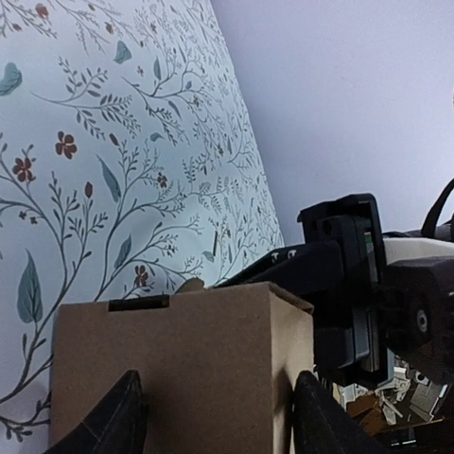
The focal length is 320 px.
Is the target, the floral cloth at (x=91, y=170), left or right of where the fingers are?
It's left for the floral cloth at (x=91, y=170).

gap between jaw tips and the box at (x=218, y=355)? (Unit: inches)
Roughly 0.4 in.

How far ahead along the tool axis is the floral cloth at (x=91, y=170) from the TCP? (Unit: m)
About 0.115 m, forward only.

